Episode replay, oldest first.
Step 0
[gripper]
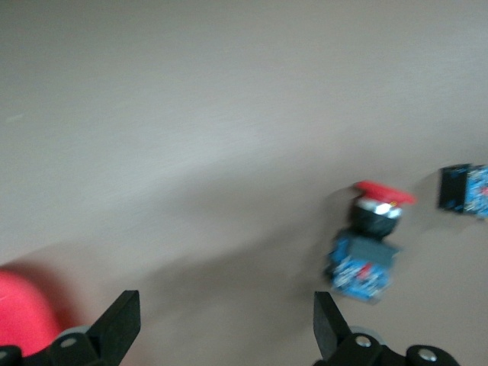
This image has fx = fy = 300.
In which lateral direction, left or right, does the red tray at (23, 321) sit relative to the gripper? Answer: left
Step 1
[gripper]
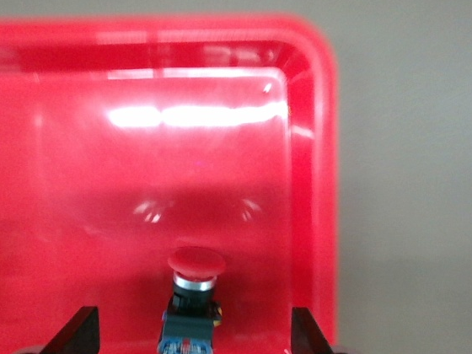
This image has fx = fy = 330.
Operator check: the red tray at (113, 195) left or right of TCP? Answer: left
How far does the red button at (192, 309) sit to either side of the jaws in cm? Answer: 0.5 cm left
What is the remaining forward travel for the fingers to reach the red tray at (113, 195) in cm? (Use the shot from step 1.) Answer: roughly 6.7 cm
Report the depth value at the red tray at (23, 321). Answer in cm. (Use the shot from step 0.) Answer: roughly 18.5 cm
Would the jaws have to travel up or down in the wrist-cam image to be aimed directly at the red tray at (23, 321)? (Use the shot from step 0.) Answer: down
